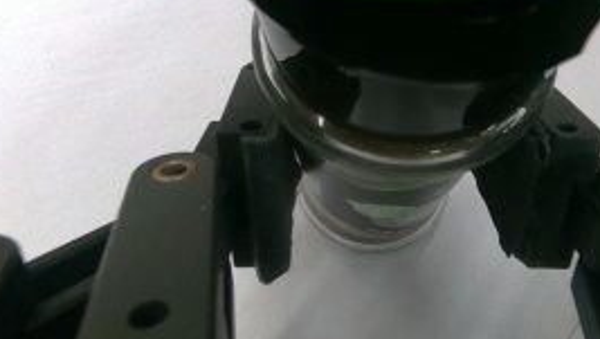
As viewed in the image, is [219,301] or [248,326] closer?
[219,301]

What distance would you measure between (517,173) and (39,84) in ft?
0.477

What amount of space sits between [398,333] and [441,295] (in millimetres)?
15

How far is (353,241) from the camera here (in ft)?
0.409

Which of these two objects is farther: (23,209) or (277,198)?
(23,209)

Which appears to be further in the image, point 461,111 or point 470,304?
point 470,304

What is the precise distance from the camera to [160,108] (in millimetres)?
151

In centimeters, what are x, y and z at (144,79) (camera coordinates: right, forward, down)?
(-4.7, 15.5, -2.8)

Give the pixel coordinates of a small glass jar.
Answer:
(383, 135)

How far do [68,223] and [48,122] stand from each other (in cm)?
3.3

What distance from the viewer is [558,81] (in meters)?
0.142

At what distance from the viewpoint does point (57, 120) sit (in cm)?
15.3

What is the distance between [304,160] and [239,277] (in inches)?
2.69

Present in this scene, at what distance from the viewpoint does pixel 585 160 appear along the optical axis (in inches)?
2.30

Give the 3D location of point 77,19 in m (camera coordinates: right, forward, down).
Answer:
(-0.071, 0.163, -0.049)

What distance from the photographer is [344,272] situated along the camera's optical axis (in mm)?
131

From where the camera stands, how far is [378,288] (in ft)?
0.424

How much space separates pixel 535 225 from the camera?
0.209ft
